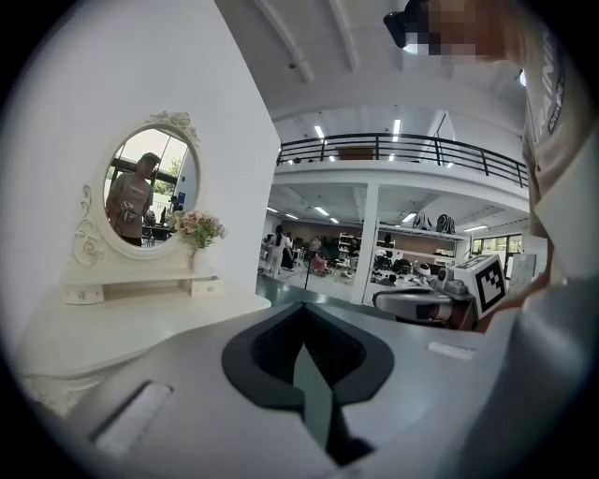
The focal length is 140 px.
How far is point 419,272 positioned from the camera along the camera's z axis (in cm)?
212.1

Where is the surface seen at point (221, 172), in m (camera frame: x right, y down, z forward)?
(-0.494, -0.402, 0.773)

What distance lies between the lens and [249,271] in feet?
3.79

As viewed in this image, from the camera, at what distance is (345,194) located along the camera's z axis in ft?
12.08

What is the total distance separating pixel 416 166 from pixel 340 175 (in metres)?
1.52

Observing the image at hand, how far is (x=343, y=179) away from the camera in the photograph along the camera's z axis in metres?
2.76

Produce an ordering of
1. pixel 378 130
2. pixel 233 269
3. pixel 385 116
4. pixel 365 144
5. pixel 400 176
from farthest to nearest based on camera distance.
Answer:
pixel 378 130 → pixel 385 116 → pixel 365 144 → pixel 400 176 → pixel 233 269

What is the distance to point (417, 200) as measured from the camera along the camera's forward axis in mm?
3019

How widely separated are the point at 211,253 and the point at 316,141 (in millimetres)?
3767

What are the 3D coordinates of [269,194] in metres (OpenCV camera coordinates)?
(-0.292, -0.398, 1.267)

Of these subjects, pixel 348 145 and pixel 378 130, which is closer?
pixel 348 145

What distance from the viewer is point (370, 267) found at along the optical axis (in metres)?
2.41

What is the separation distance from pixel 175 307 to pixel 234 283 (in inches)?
23.02

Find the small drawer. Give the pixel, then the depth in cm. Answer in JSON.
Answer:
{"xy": [205, 285], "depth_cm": 57.7}

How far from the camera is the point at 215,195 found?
0.77 m

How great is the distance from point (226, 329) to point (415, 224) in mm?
3149

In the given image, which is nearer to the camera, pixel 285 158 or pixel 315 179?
pixel 315 179

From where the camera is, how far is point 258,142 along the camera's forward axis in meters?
1.01
